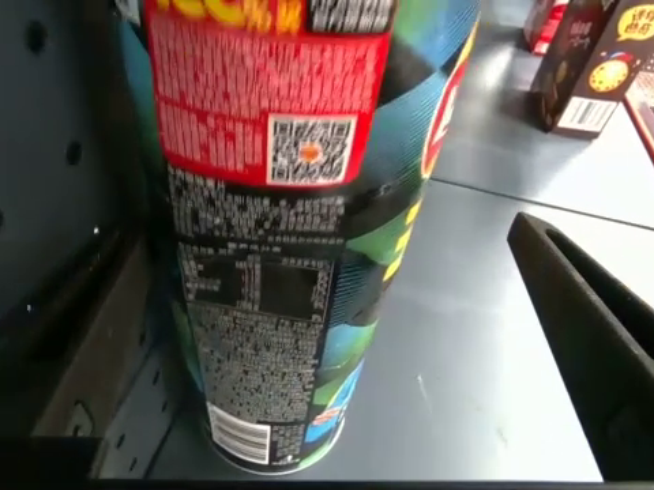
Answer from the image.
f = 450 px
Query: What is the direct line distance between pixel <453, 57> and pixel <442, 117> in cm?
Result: 1.2 centimeters
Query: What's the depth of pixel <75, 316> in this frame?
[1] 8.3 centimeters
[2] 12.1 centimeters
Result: 1
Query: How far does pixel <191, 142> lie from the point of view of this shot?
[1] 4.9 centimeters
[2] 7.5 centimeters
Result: 2
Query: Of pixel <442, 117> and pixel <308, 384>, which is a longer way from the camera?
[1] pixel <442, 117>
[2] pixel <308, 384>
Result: 2
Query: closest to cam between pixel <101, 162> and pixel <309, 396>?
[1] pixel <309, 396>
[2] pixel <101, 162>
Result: 2
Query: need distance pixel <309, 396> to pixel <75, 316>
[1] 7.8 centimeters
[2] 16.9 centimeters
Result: 1
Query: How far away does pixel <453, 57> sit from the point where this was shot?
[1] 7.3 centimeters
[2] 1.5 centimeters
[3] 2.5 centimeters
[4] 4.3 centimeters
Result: 1
